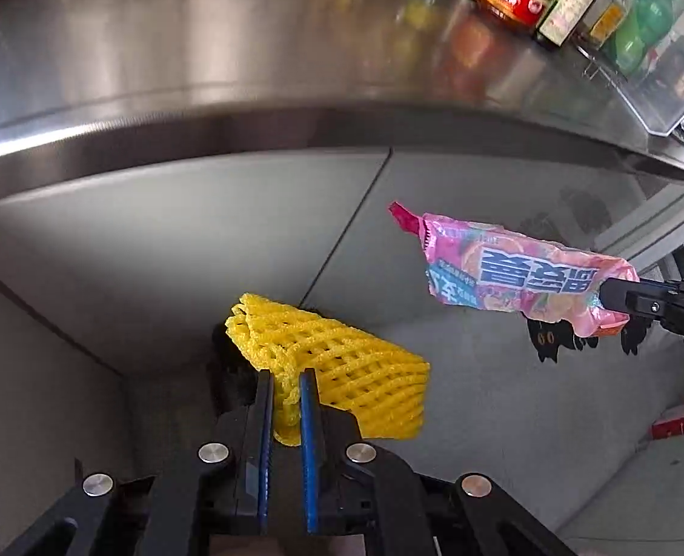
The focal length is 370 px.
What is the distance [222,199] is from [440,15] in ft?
0.929

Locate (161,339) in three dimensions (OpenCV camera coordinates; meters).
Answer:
(-0.293, 0.100, 0.554)

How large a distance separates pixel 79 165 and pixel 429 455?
1.031m

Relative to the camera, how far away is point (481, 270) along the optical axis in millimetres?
145

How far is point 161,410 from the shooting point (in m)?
0.749

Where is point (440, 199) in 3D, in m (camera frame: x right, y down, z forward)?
(0.109, -0.085, 0.393)

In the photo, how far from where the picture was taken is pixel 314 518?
5.9 centimetres

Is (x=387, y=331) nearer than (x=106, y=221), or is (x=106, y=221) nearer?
(x=106, y=221)

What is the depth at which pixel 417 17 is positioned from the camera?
0.904ft

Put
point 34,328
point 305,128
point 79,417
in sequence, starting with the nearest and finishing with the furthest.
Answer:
point 305,128 → point 34,328 → point 79,417

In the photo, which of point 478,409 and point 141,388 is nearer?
point 141,388

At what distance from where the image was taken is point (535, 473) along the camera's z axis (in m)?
1.014

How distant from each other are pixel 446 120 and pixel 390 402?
0.573 feet

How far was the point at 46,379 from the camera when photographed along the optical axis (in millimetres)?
334

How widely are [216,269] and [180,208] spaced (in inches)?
5.10

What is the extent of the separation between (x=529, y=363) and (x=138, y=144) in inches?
52.11

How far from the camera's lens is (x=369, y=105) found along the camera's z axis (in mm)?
190

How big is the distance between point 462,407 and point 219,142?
1.056 metres

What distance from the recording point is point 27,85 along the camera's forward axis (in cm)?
13.1

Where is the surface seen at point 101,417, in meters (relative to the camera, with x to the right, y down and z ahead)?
(-0.412, 0.246, 0.519)

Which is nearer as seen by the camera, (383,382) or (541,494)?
(383,382)

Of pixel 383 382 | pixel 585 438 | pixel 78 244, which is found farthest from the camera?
pixel 585 438

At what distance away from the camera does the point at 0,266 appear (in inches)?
9.00
